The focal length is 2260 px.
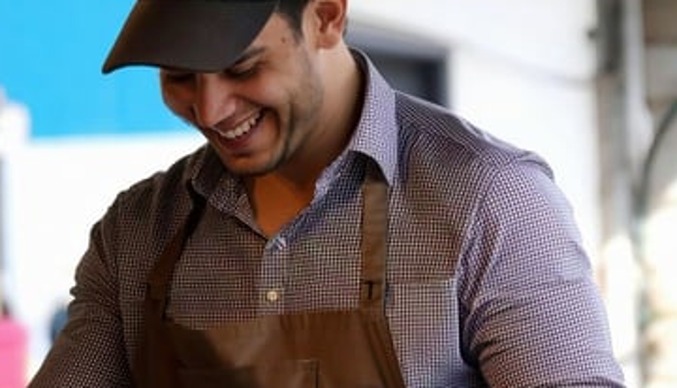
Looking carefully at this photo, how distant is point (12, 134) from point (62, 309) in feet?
6.67

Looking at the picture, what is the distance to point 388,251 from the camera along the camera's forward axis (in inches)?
152

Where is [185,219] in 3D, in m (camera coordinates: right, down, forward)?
(-0.28, 0.05, 4.07)

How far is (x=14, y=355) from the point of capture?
8549mm

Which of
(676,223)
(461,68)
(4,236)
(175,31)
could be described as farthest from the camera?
(4,236)

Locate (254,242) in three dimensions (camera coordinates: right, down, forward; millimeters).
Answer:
(-147, 84, 3961)

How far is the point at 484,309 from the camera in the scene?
3.76 m

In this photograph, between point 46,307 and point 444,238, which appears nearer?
point 444,238

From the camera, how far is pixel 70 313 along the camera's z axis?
13.8 ft

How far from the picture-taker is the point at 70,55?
17882mm

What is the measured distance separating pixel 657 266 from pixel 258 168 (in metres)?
6.39

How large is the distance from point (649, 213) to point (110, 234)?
19.8ft

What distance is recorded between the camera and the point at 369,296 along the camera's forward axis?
151 inches

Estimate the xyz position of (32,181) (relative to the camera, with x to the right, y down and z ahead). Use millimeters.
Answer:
(-2700, -108, 19866)

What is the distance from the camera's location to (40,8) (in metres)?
16.5

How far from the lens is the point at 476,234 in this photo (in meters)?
3.78

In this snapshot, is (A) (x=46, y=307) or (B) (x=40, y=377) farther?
(A) (x=46, y=307)

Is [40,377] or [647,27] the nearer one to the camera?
[40,377]

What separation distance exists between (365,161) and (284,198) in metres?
0.17

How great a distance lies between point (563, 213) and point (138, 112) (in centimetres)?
1533

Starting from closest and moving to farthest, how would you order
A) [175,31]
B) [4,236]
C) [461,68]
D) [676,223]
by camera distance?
[175,31], [676,223], [461,68], [4,236]

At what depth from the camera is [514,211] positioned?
3.80 meters

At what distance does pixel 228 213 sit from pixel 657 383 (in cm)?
607
